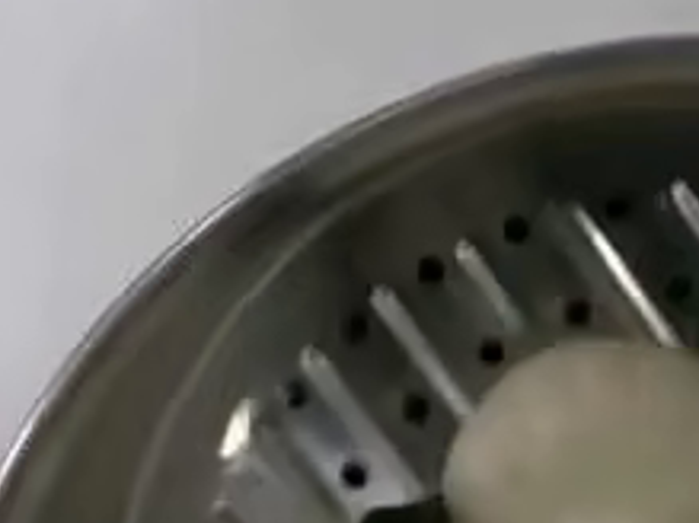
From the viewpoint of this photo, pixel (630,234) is 9.7 in away.
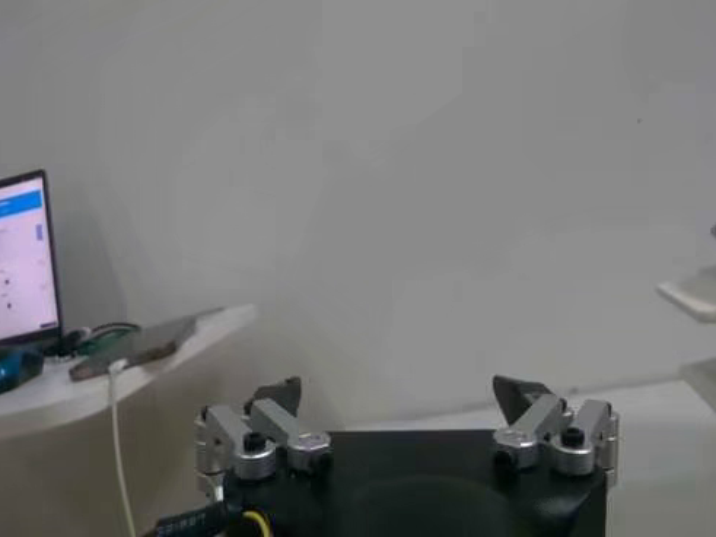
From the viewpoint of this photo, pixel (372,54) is 25.0 in away.
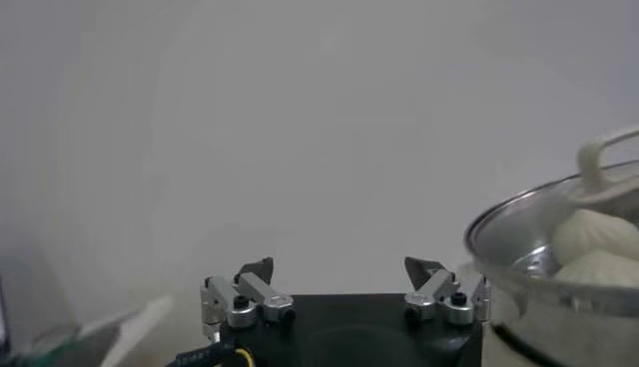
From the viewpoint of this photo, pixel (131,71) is 24.9 in away.
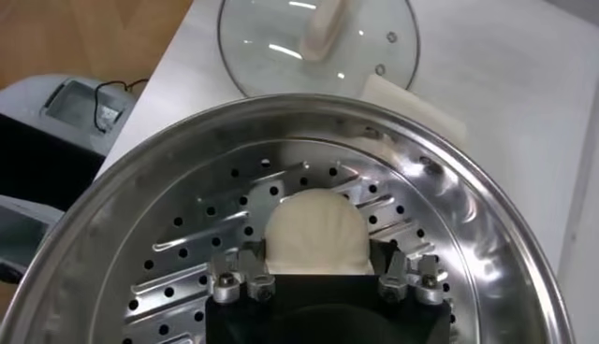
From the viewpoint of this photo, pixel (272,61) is 16.3 in away.
